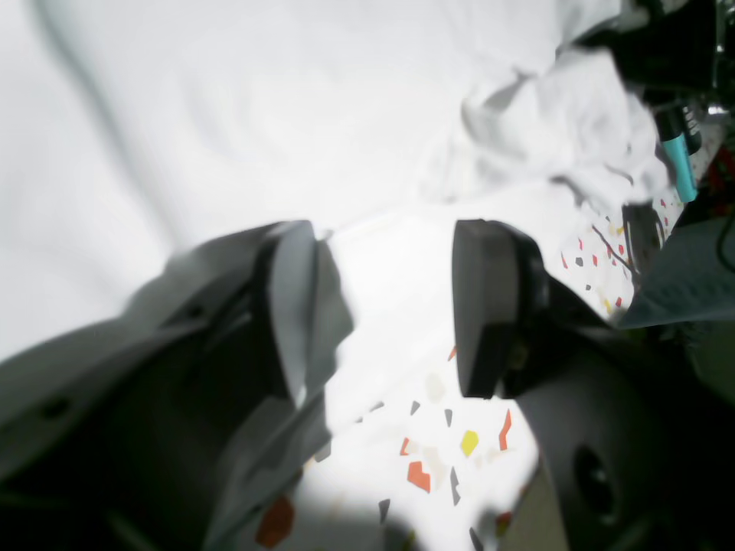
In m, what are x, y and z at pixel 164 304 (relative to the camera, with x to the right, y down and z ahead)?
(-0.058, 0.008, 0.125)

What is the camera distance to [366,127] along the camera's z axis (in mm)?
173

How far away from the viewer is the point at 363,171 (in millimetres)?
172

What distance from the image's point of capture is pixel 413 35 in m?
0.191

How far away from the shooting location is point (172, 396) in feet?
0.229

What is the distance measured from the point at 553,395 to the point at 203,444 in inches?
2.57

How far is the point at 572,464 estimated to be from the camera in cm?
7.1

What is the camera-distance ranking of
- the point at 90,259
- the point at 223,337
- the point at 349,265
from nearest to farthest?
1. the point at 223,337
2. the point at 90,259
3. the point at 349,265

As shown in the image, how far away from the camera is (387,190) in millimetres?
179

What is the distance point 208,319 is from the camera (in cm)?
8.0

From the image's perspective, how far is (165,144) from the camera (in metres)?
0.130

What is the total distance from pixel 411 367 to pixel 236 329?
0.099 metres

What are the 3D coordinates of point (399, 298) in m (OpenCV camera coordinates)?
(0.013, 0.009, 0.171)

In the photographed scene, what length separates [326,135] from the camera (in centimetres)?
16.3

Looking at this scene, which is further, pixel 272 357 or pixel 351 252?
pixel 351 252

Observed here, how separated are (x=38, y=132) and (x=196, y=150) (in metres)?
0.039

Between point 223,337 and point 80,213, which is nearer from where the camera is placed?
point 223,337

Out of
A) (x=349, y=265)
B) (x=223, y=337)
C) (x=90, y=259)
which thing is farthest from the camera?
(x=349, y=265)

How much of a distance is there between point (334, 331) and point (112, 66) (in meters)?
0.105

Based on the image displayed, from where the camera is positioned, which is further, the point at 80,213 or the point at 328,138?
the point at 328,138

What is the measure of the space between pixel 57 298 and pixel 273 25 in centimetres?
11.4

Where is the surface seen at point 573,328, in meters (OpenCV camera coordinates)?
(0.037, 0.009, 0.072)

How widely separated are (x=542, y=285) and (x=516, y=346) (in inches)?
0.52
